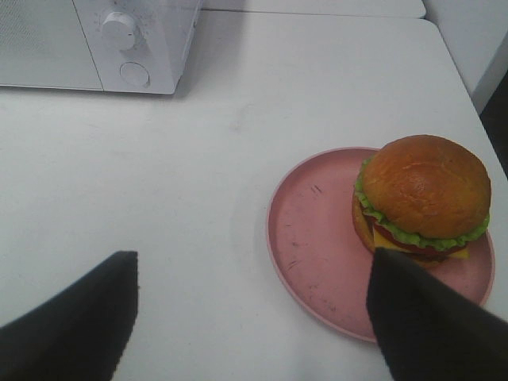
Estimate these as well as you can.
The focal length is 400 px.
<question>How far forward, along the gripper's axis, is the flat round pink plate at (317, 247) from the tips of the jaws in cm? Digits only.</question>
<answer>23.2</answer>
<question>Compared with the jaws, is the flat round pink plate at (317, 247) on the left or the right?</question>
<answer>right</answer>
